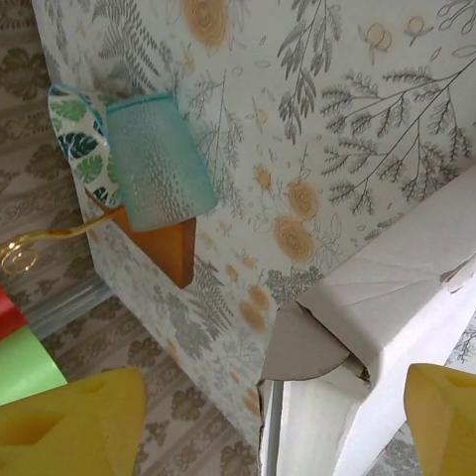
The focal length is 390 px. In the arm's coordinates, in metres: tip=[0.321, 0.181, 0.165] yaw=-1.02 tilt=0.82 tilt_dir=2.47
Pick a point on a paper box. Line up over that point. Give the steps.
Paper box: at (399, 302)
Spot straight below the gripper: (383, 281)
Offset right in the picture ~ 0.007 m
Offset up in the picture ~ -0.004 m
Picture right, in the arm's axes = (cos(yaw), sin(yaw)) = (cos(-1.02), sin(-1.02)) = (0.523, -0.852)
Picture up, in the arm's axes = (-sin(yaw), cos(yaw)) = (0.852, 0.523)
Move = offset right * picture right + offset up * picture up = 0.007 * (0.523, -0.852) + (-0.004) * (0.852, 0.523) = (0.000, -0.008) m
Goal = tip + move = (0.321, 0.181) + (0.000, -0.008) = (0.321, 0.173) m
Length of the move = sqrt(0.000**2 + (-0.008)**2) = 0.008 m
Lined up before moving (within 0.02 m)? 0.008 < 0.02, so yes
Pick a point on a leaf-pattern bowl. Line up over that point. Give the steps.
Leaf-pattern bowl: at (76, 111)
Spot straight below the gripper: (383, 281)
Offset right in the picture ~ -0.375 m
Offset up in the picture ~ -0.060 m (measured parallel to the ground, though from here the point appears above the landing spot)
Picture right, in the arm's axes = (cos(yaw), sin(yaw)) = (cos(-1.02), sin(-1.02)) = (0.523, -0.852)
Picture up, in the arm's axes = (-sin(yaw), cos(yaw)) = (0.852, 0.523)
Move = offset right * picture right + offset up * picture up = -0.375 * (0.523, -0.852) + (-0.060) * (0.852, 0.523) = (-0.247, 0.288) m
Goal = tip + move = (0.321, 0.181) + (-0.247, 0.288) = (0.074, 0.469) m
Length of the move = sqrt((-0.247)**2 + 0.288**2) = 0.379 m
Lined up before moving (within 0.02 m)? 0.379 >= 0.02, so no
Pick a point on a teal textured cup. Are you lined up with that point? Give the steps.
Teal textured cup: at (167, 190)
Spot straight below the gripper: (383, 281)
Offset right in the picture ~ -0.200 m
Offset up in the picture ~ -0.073 m (measured parallel to the ground, though from here the point appears above the landing spot)
Picture right, in the arm's axes = (cos(yaw), sin(yaw)) = (cos(-1.02), sin(-1.02)) = (0.523, -0.852)
Picture up, in the arm's axes = (-sin(yaw), cos(yaw)) = (0.852, 0.523)
Move = offset right * picture right + offset up * picture up = -0.200 * (0.523, -0.852) + (-0.073) * (0.852, 0.523) = (-0.167, 0.132) m
Goal = tip + move = (0.321, 0.181) + (-0.167, 0.132) = (0.154, 0.313) m
Length of the move = sqrt((-0.167)**2 + 0.132**2) = 0.213 m
Lined up (within 0.02 m)? 0.213 >= 0.02, so no
